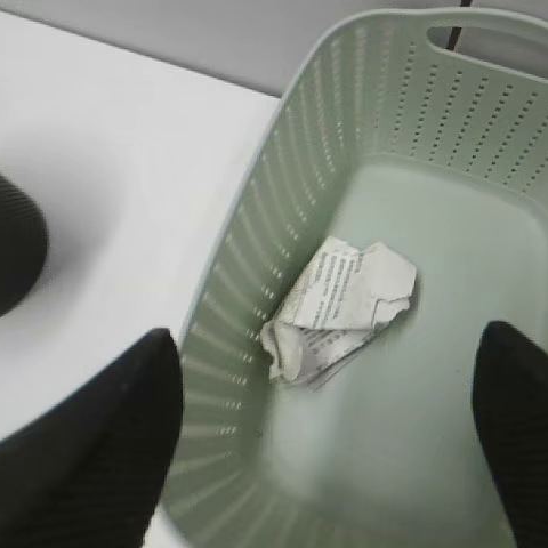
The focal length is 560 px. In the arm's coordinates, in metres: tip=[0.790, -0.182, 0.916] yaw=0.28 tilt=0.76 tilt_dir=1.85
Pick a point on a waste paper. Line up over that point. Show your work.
Waste paper: at (336, 306)
Going straight down, the gripper lands at: (325, 410)
Gap right in the picture ~ 0.005 m
Gap up in the picture ~ 0.044 m
Picture right, in the arm's axes = (cos(yaw), sin(yaw)) = (cos(0.28), sin(0.28)) = (0.961, 0.276)
Picture up, in the arm's axes = (-sin(yaw), cos(yaw)) = (-0.276, 0.961)
Move = gap right * picture right + gap up * picture up = 0.005 * (0.961, 0.276) + 0.044 * (-0.276, 0.961) = (-0.007, 0.044) m
Target = tip + move = (0.790, -0.182) + (-0.007, 0.044) = (0.783, -0.138) m
Length of the move = sqrt((-0.007)**2 + 0.044**2) = 0.045 m
Already lined up (within 0.02 m)? 0.045 >= 0.02, so no
